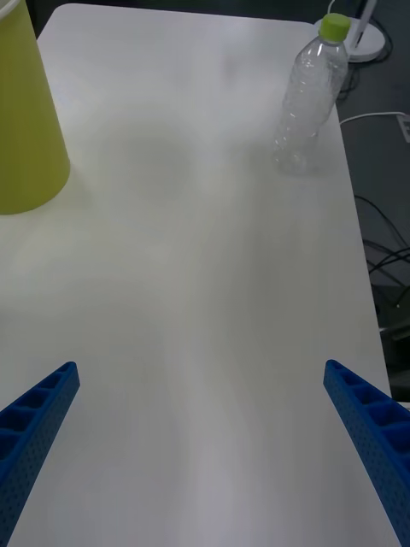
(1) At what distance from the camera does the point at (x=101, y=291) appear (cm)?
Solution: 41.6 cm
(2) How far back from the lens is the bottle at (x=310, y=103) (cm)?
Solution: 42.0 cm
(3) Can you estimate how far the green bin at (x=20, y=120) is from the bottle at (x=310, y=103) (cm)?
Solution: 34.4 cm
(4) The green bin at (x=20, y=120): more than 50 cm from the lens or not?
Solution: nope
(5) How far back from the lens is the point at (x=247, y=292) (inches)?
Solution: 16.4 in
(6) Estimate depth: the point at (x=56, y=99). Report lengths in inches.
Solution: 23.7 in
